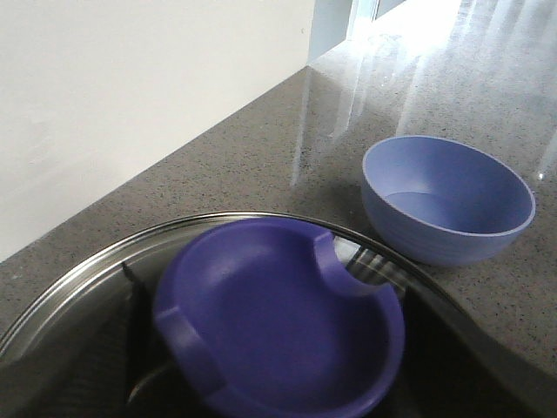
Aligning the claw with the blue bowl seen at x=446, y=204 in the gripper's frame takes 18 cm right and 10 cm down.
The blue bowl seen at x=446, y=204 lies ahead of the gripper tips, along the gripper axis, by 32 cm.
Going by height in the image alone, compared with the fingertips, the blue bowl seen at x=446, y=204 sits higher.
